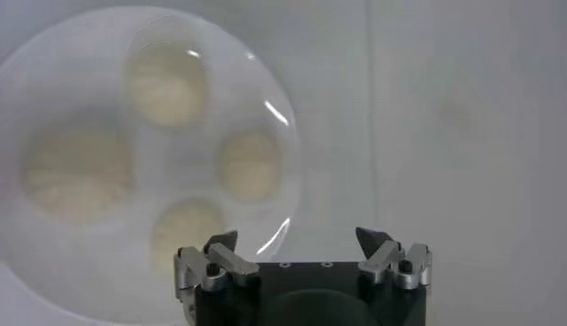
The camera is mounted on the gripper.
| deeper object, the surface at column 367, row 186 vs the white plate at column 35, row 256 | The surface at column 367, row 186 |
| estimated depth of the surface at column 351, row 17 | 48.2 cm |
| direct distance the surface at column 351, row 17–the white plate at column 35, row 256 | 51.6 cm |
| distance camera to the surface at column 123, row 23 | 27.7 cm |
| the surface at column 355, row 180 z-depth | 48.4 cm |
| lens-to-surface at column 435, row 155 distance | 43.7 cm |
